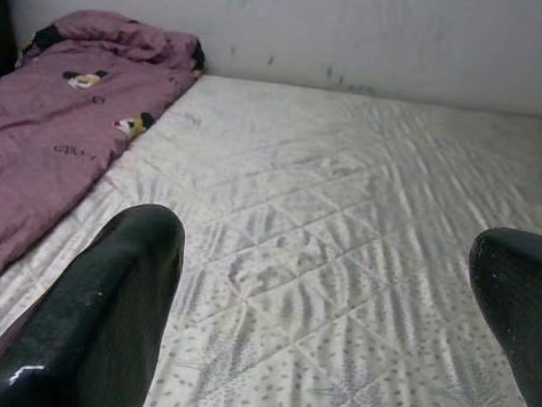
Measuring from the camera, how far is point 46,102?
109.9cm

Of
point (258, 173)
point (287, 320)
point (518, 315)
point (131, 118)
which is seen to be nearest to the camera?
point (518, 315)

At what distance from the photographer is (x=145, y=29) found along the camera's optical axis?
138.5cm

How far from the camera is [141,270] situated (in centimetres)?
7.9

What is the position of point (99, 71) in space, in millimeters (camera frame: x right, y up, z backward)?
(-463, 356, -1295)

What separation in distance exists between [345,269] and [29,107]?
0.805m

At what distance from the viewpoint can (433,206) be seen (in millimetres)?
901

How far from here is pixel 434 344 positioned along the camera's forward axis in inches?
23.36

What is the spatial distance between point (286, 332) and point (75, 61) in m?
1.081

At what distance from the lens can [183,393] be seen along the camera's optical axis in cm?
51.1

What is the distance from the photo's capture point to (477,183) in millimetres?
1011

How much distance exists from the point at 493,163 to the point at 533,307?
3.794 ft

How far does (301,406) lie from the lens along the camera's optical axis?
0.505 metres

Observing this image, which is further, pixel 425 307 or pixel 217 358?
pixel 425 307

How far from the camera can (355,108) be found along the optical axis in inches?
52.74

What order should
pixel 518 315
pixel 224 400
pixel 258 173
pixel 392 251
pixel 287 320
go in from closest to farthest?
1. pixel 518 315
2. pixel 224 400
3. pixel 287 320
4. pixel 392 251
5. pixel 258 173

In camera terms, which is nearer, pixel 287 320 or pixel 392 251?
pixel 287 320

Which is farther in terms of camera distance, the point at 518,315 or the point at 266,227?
the point at 266,227

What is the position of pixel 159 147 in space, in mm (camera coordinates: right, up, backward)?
(-239, 119, -1016)

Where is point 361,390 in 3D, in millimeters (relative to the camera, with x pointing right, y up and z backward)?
(104, -215, -526)

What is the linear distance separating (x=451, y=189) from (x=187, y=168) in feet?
1.818

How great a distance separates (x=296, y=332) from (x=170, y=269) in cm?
52.5

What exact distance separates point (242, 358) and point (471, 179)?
27.99 inches
